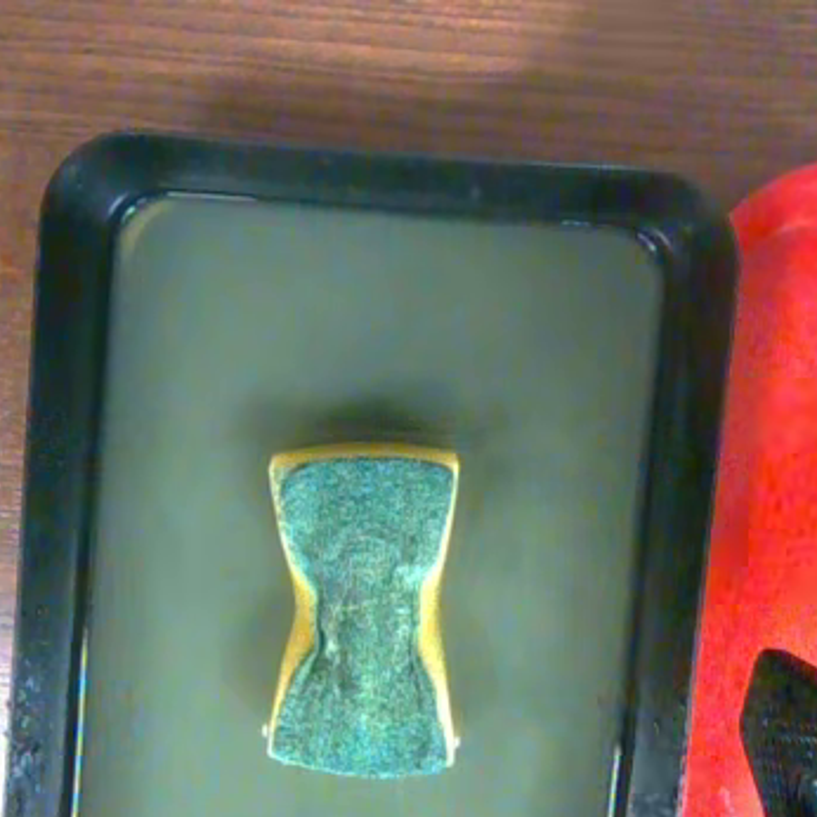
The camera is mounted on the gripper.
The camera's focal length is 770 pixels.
measured fingertip distance to the sponge located at column 362, row 494 ... 12.5 cm
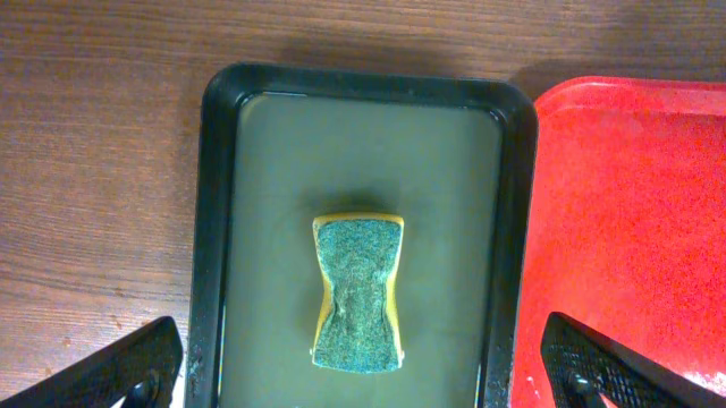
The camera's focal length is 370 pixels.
measured fingertip distance to the sponge located at column 359, row 237 ... 12.4 cm
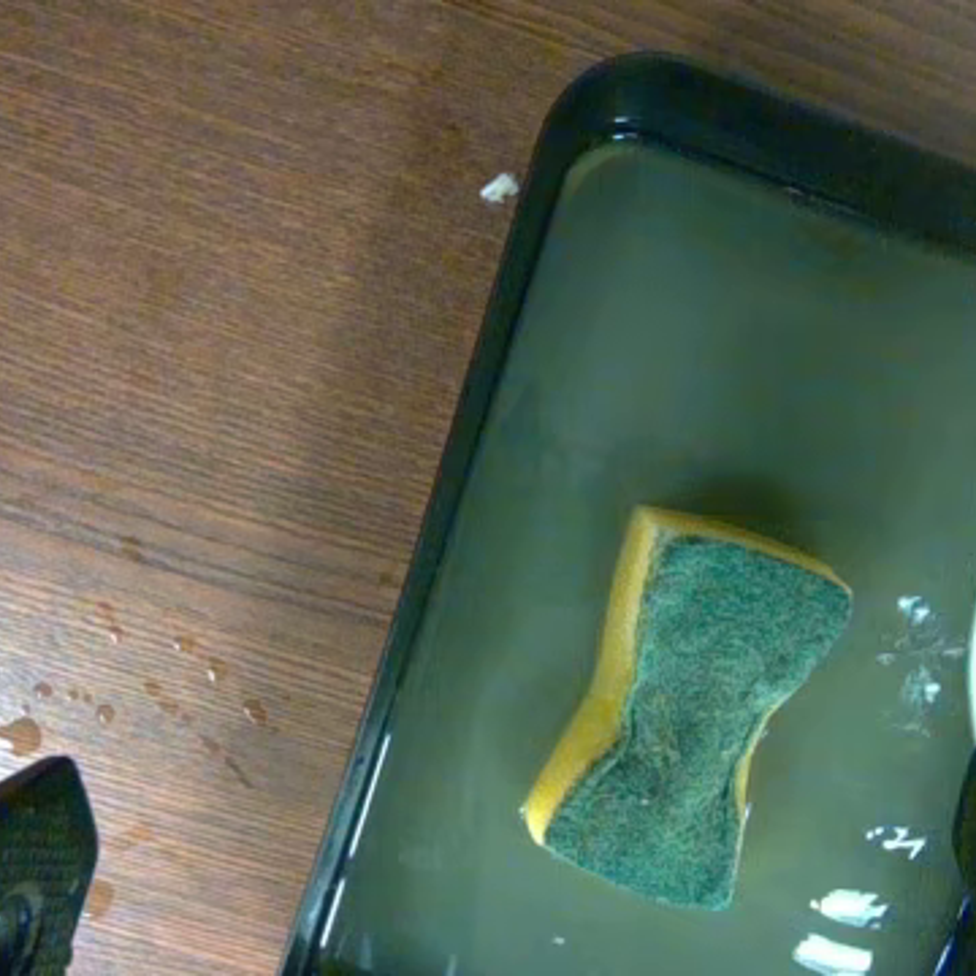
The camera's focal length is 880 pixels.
measured fingertip distance to the sponge located at column 725, row 624 ... 13.1 cm
